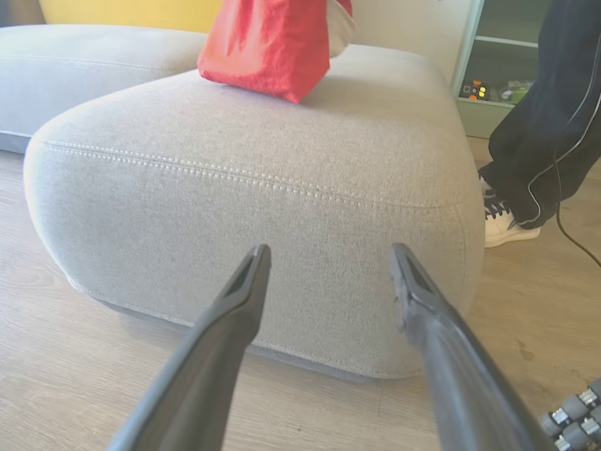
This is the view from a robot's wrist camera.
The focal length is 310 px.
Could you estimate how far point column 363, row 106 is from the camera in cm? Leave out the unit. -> 38.9
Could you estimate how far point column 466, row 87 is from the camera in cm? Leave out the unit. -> 144.0
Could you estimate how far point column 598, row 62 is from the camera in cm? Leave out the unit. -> 46.2
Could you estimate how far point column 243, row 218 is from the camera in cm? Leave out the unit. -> 30.4
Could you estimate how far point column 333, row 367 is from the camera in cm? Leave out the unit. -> 39.3
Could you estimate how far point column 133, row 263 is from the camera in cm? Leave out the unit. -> 39.2
